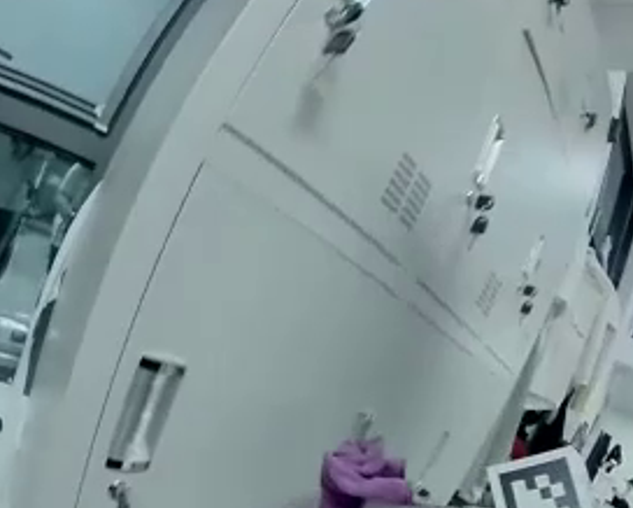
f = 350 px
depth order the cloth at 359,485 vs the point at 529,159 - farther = the point at 529,159
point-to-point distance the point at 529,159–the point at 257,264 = 539 mm
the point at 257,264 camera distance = 301 mm
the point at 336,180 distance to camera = 340 mm
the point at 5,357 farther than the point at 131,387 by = 494 mm
